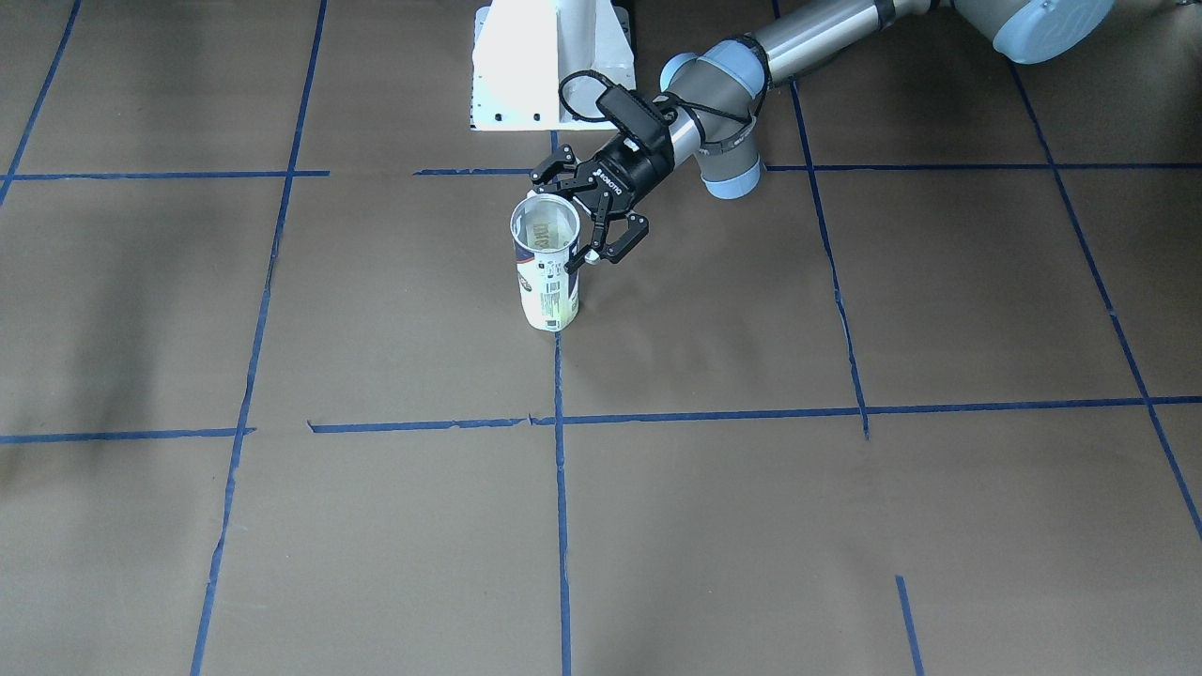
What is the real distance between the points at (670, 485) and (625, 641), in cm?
18.6
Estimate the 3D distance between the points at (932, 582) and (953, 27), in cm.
96.7
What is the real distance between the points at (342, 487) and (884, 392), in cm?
70.8
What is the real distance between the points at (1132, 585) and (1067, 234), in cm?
51.0
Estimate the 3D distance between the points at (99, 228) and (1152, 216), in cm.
158.0
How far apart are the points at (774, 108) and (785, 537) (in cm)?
68.6
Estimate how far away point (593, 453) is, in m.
0.815
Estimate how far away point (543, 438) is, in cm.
82.2
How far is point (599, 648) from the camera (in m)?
0.726
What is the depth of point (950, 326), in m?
0.920
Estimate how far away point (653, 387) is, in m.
0.857
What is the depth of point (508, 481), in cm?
80.2
